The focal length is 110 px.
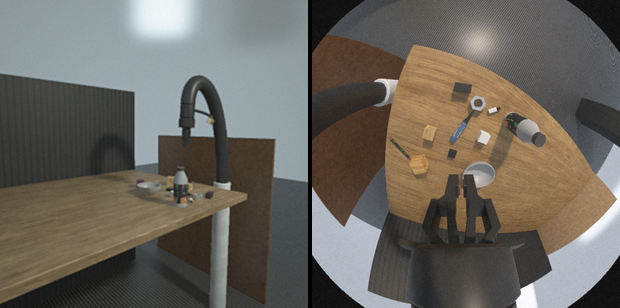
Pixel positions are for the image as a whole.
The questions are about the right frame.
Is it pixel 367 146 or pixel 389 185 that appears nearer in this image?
pixel 389 185

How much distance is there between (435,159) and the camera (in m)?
0.393

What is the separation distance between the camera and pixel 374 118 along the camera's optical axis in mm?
539

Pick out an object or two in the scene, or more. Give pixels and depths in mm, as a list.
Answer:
- block (483, 137): 328 mm
- cube (429, 132): 309 mm
- marker (461, 128): 322 mm
- plug (493, 110): 306 mm
- bottle (524, 129): 227 mm
- nut (482, 103): 293 mm

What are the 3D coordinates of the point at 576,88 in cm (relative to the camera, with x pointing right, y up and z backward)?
(147.4, 87.4, -81.7)

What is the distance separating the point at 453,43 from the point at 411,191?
45.95 inches

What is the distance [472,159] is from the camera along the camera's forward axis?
0.401m

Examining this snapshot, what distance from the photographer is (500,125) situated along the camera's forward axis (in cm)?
34.2

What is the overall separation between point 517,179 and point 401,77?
1.929 ft

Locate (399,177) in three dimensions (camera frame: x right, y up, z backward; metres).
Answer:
(-0.288, -0.101, -0.428)

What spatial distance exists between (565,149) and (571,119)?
1259mm

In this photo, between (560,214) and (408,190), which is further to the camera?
(560,214)

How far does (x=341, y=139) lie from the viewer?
29.9cm

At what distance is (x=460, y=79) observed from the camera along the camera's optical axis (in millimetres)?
266

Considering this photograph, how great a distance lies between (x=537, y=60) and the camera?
0.721m

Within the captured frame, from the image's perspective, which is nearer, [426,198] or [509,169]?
[509,169]

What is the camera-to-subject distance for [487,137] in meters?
0.329

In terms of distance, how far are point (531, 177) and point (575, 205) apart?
2.924ft
